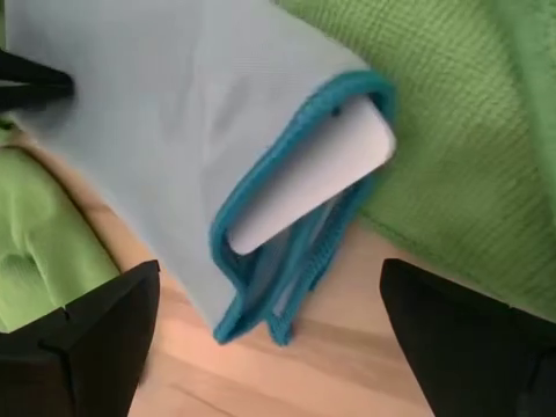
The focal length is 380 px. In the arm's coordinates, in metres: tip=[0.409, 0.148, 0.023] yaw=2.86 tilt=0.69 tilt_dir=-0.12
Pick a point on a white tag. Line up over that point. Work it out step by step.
White tag: pixel (351, 145)
Going straight down, the gripper lands at: (291, 256)
Offset right in the image ≈ 0.016 m
Offset up in the image ≈ 0.040 m
Image right, in the arm's axes = (cos(yaw), sin(yaw)) = (cos(2.86), sin(2.86)) = (-0.961, 0.278)
Image up, in the arm's axes = (-sin(yaw), cos(yaw)) = (-0.278, -0.961)
Move = offset right × image right + offset up × image up = 0.016 × (-0.961, 0.278) + 0.040 × (-0.278, -0.961) = (-0.026, -0.034) m
Target = tip + move = (0.409, 0.148) + (-0.026, -0.034) = (0.383, 0.114) m
Distance to move = √((-0.026)² + (-0.034)²) = 0.043 m
Lined up to begin with (within 0.02 m)? 0.043 ≥ 0.02, so no
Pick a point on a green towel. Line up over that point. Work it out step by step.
Green towel: pixel (488, 200)
Going straight down, the gripper lands at: (291, 256)
Offset right in the image ≈ 0.044 m
Offset up in the image ≈ 0.027 m
Image right, in the arm's axes = (cos(yaw), sin(yaw)) = (cos(2.86), sin(2.86)) = (-0.961, 0.278)
Image up, in the arm's axes = (-sin(yaw), cos(yaw)) = (-0.278, -0.961)
Move = offset right × image right + offset up × image up = 0.044 × (-0.961, 0.278) + 0.027 × (-0.278, -0.961) = (-0.050, -0.014) m
Target = tip + move = (0.409, 0.148) + (-0.050, -0.014) = (0.359, 0.134) m
Distance to move = √((-0.050)² + (-0.014)²) = 0.052 m
Lined up to begin with (within 0.02 m)? 0.052 ≥ 0.02, so no
